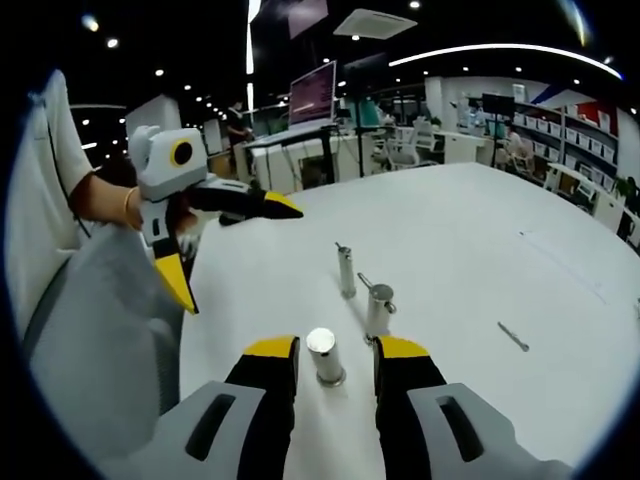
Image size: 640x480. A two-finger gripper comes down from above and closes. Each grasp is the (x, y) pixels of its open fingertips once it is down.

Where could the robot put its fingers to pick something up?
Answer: [[299, 366], [352, 353]]

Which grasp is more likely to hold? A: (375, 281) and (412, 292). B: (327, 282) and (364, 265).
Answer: B

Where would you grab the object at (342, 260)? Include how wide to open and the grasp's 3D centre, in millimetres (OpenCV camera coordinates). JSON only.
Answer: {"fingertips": [[327, 287], [361, 260]], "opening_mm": 56, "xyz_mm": [17, 30, 226]}

